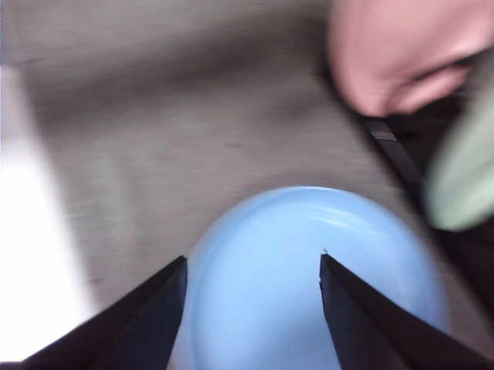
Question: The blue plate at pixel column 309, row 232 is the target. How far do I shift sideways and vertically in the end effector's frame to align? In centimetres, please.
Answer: 4.9 centimetres to the right, 8.0 centimetres down

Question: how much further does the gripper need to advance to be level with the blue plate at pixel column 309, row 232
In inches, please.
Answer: 6.6 inches

